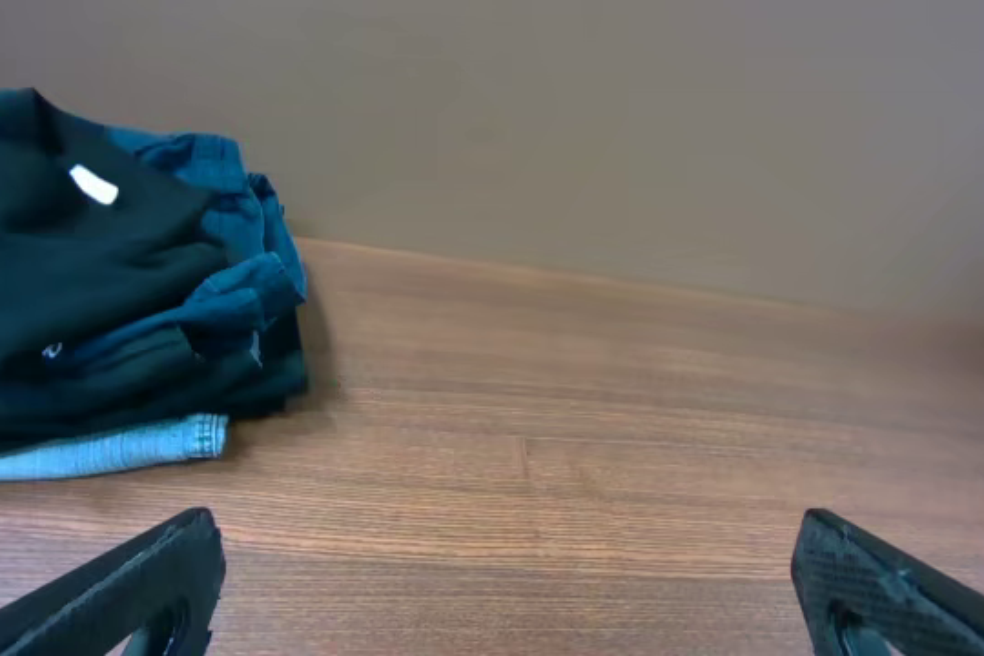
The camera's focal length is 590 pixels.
the cloth seen at (174, 440) distance along gripper axis (centimetres) = 18.1
the cloth seen at (174, 440) left-right relation to gripper = left
the garment seen at (20, 230) distance along gripper axis (centimetres) = 22.6
the garment seen at (20, 230) lateral offset from jaws (centimetres; count right as positive) = -25.8
